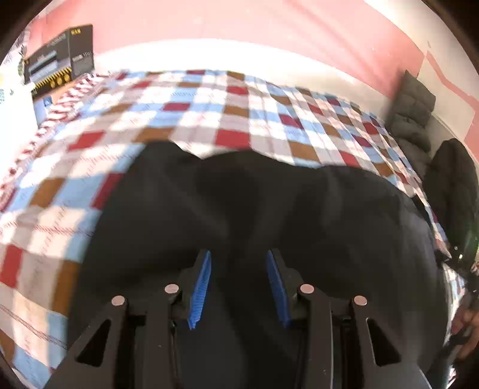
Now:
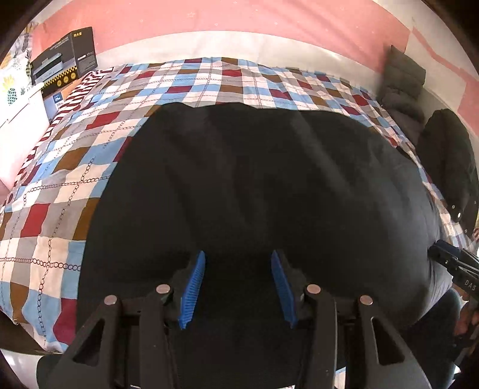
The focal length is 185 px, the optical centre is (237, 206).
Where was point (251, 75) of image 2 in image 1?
[259, 95]
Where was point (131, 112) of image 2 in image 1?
[118, 135]
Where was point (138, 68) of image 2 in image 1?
[135, 75]
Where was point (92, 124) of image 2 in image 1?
[74, 144]
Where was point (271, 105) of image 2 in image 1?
[281, 137]
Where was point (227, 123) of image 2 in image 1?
[236, 194]
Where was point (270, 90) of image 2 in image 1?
[280, 115]
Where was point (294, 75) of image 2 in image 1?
[304, 97]
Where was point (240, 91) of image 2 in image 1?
[246, 115]
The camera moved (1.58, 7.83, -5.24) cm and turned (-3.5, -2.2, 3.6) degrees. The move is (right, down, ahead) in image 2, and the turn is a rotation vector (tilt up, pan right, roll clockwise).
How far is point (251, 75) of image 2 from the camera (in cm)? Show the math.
Same point in image 1: (259, 95)
Lens distortion: too large to triangulate
Depth by eye: about 55.1 cm
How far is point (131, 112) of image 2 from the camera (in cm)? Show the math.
Same point in image 1: (118, 135)
Lens distortion: too large to triangulate
Depth by eye: about 35.4 cm
